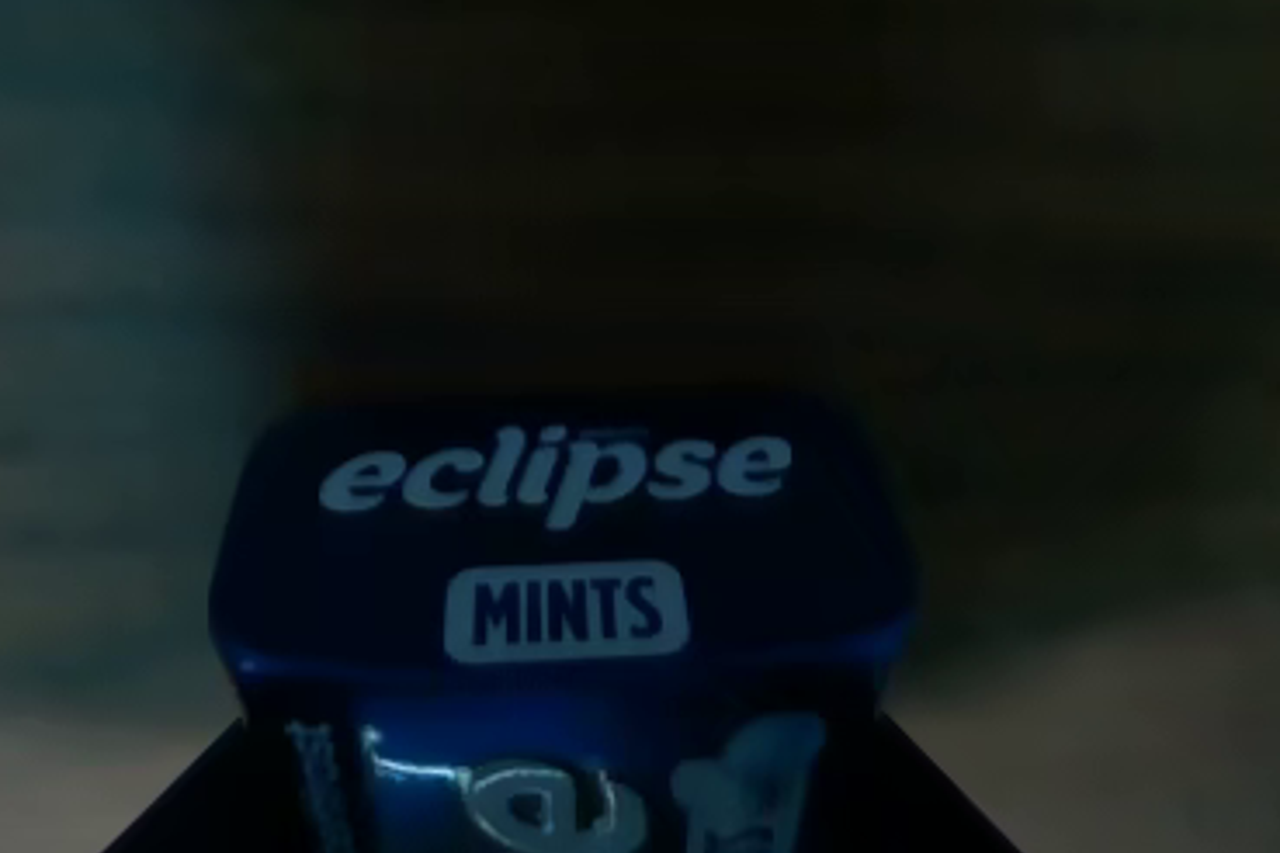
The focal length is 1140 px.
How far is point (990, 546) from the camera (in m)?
0.089
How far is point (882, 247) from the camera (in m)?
0.072
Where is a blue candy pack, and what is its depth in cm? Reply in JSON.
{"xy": [563, 594], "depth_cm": 6.3}
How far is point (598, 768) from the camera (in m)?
0.064
